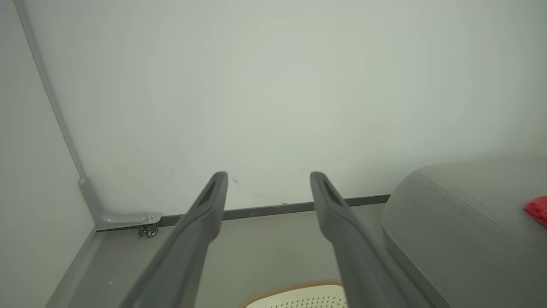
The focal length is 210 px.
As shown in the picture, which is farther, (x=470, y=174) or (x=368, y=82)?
(x=368, y=82)

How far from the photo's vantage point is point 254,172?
828 millimetres

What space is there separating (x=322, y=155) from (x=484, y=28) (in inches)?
29.63

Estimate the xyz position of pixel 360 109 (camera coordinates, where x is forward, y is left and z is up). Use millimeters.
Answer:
(784, -325, 197)

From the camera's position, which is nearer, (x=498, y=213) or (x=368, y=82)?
(x=498, y=213)

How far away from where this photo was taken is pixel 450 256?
0.491 meters

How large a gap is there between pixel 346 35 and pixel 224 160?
585mm

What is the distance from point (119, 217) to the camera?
30.00 inches

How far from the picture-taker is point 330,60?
26.85 inches

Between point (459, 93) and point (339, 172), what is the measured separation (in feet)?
1.919

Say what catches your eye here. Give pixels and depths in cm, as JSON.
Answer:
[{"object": "seat", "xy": [462, 223], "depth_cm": 47.8}]

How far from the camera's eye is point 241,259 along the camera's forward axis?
730mm

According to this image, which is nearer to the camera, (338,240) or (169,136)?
(338,240)

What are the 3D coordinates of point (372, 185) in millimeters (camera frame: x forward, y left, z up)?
(977, -463, -110)

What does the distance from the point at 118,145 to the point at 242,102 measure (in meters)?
0.438

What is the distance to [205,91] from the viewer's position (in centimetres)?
66.2

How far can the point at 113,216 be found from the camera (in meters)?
0.764

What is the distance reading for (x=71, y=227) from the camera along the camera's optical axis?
23.86 inches
